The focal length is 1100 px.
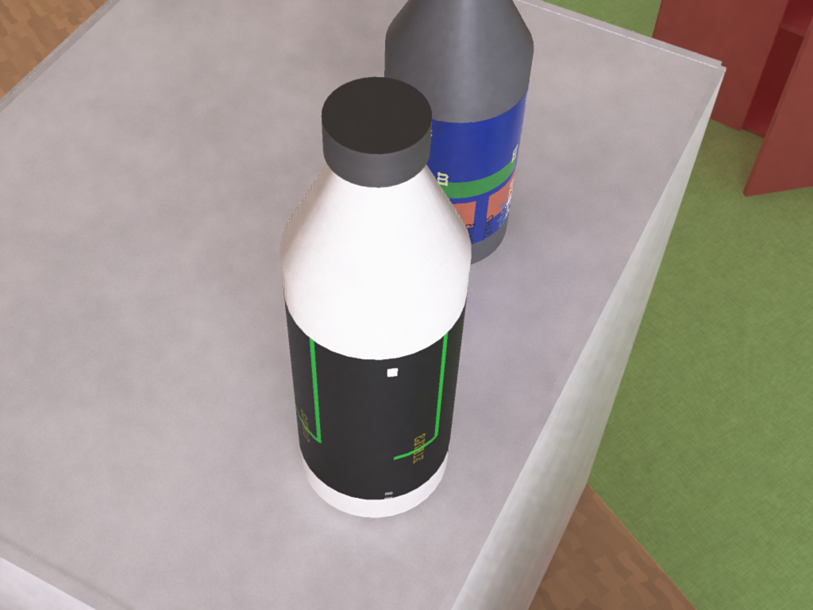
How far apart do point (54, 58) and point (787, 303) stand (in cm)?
190.9

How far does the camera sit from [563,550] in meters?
0.938

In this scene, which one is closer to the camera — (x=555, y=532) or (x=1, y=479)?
(x=1, y=479)

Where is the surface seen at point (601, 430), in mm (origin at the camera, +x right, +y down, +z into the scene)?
(152, 98, 863)

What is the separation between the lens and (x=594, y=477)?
6.524 feet

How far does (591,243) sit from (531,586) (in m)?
0.389

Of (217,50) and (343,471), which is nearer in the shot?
(343,471)

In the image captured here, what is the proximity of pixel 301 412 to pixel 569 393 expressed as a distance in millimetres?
154

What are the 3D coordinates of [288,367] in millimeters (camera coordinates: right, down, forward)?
(-50, 26, 469)

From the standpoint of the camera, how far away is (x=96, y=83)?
1.872 feet

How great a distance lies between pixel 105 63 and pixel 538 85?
0.228 metres

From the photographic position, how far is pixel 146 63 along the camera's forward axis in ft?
1.906

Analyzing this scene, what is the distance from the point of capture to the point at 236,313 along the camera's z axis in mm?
485

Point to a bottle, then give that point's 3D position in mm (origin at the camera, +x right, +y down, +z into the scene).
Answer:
(375, 304), at (-9, 0, 323)

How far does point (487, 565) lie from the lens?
46.7cm

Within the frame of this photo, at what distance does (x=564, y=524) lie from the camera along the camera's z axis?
912 mm

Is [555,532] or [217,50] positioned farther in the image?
[555,532]

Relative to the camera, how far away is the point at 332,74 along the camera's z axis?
58.0 cm
